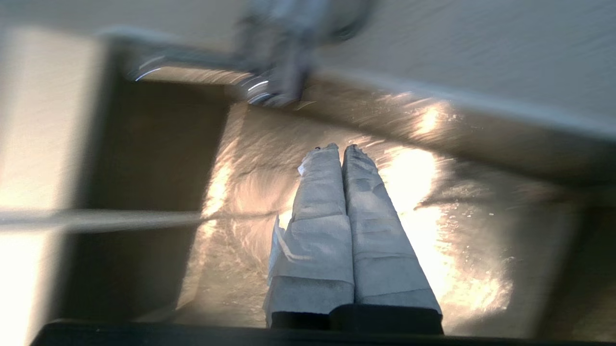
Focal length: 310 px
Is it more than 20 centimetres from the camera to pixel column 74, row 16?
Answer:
yes
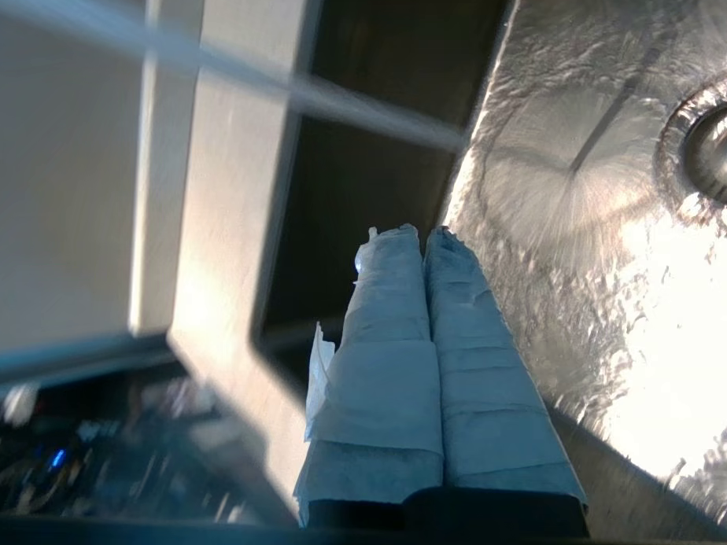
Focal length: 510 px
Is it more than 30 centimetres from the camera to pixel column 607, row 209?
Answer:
yes
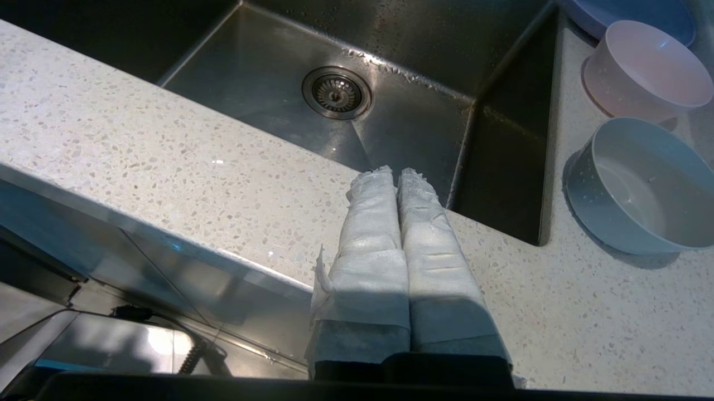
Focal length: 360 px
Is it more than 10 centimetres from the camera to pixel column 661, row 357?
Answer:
yes
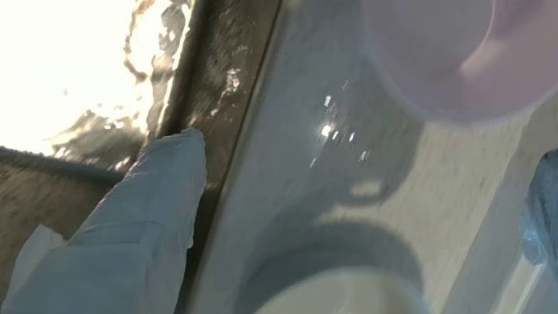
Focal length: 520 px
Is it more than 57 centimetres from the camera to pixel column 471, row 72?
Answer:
no
